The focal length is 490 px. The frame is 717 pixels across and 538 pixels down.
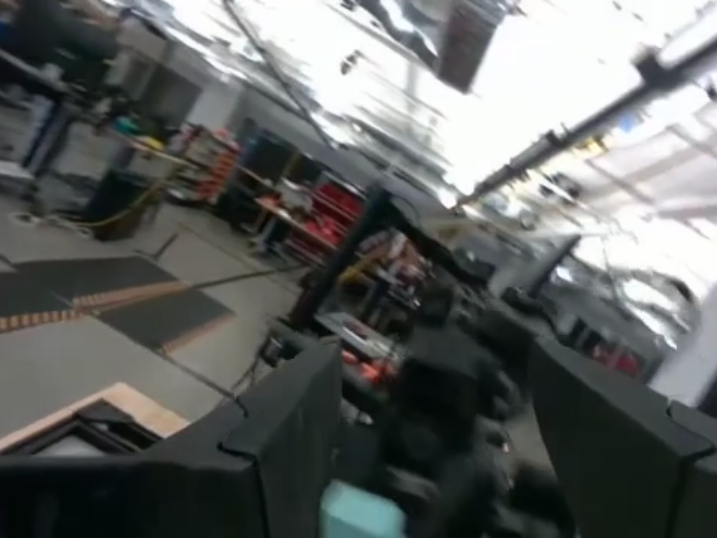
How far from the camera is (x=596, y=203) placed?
440.7 cm

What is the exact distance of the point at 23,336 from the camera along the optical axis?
2.29m

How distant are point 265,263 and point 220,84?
2029mm

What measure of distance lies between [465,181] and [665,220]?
6.480 feet

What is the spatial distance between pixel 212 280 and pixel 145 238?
2.323 ft

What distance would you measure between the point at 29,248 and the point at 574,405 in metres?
3.67

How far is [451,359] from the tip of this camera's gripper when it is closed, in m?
0.18

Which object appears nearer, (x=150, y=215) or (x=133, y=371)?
(x=133, y=371)

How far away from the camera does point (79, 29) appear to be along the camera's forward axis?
12.104 feet

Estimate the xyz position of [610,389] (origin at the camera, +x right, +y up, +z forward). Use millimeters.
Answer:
(41, -20, 75)

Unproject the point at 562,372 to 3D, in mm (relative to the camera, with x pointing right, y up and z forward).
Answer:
(38, -19, 86)

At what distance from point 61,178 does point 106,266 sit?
1.19 meters

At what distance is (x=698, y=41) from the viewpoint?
2.17 meters

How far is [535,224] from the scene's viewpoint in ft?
15.80

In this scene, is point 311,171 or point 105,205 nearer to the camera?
point 105,205

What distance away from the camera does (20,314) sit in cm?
244.2

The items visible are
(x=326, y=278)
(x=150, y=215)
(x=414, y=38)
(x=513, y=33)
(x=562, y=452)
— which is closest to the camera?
(x=562, y=452)

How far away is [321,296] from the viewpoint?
1168 mm

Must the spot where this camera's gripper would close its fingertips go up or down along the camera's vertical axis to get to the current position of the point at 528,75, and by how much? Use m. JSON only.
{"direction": "up", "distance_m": 1.469}

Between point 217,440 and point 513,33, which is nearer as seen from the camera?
point 217,440

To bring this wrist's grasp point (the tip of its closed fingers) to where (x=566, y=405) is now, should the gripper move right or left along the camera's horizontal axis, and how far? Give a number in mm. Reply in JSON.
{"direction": "right", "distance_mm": 20}

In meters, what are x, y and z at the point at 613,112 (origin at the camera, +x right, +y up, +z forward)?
(1.504, 0.922, 2.747)

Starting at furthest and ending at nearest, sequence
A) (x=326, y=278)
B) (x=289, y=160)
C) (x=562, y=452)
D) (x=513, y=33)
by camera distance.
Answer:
(x=289, y=160) → (x=513, y=33) → (x=326, y=278) → (x=562, y=452)

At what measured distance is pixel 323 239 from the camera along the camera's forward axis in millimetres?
5460

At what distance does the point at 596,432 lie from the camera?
0.246ft

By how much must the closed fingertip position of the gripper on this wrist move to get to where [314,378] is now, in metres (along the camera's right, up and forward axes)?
(-0.026, 0.001, -0.024)

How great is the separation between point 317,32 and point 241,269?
2.56 meters
